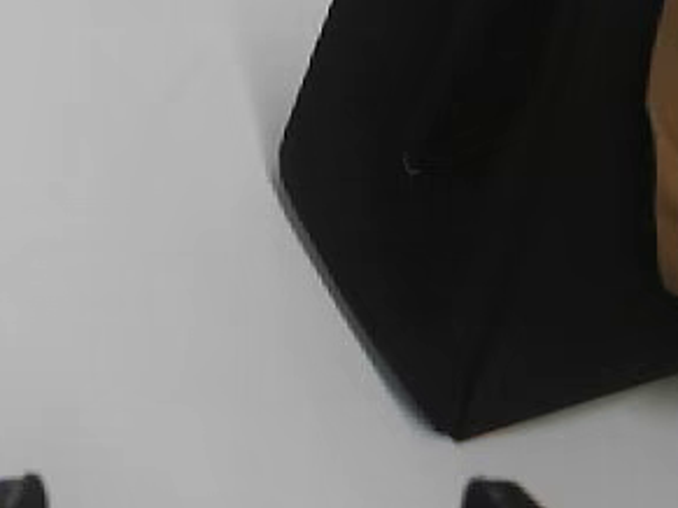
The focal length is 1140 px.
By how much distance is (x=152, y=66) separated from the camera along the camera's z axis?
56.7 cm

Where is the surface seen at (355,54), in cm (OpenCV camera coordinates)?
(0.6, -7.1, 40.8)

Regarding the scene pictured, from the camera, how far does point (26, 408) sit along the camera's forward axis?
420 mm

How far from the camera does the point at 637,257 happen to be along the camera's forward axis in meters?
0.380

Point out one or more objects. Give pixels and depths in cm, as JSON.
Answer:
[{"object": "black bag", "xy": [509, 173], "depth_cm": 34.3}]

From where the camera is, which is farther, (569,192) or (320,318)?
(320,318)

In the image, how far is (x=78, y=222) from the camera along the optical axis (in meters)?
0.488

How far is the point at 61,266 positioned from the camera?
46.9 centimetres

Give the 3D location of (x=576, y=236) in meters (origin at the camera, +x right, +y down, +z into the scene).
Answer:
(0.072, -0.005, 0.360)

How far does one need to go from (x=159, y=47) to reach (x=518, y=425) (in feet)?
0.887

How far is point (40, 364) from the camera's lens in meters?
0.435

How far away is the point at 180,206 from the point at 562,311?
0.188 meters

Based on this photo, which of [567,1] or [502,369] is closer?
[567,1]

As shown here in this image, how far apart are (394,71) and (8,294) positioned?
0.185m

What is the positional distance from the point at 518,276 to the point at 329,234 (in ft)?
0.375

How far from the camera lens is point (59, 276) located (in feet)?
1.528

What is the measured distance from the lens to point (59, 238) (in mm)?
480
